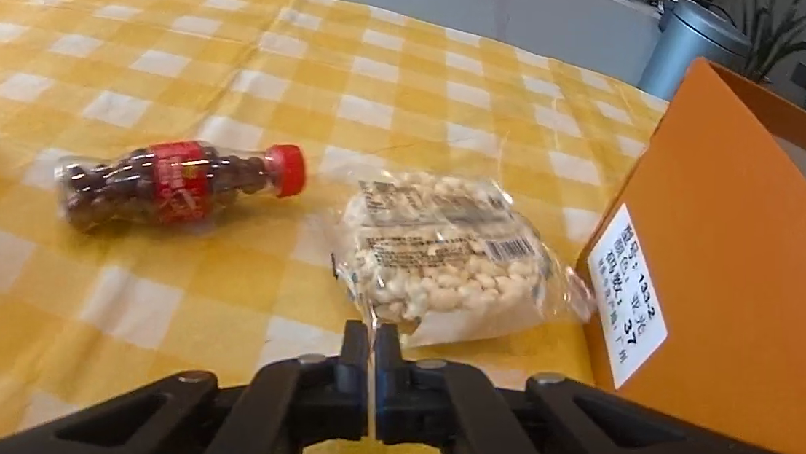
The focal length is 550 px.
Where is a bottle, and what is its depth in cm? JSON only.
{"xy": [185, 181], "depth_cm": 18.8}
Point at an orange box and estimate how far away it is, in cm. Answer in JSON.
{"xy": [788, 348], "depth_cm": 10.2}
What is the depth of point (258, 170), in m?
0.208
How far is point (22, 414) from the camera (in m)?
0.127
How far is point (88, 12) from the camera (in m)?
0.328
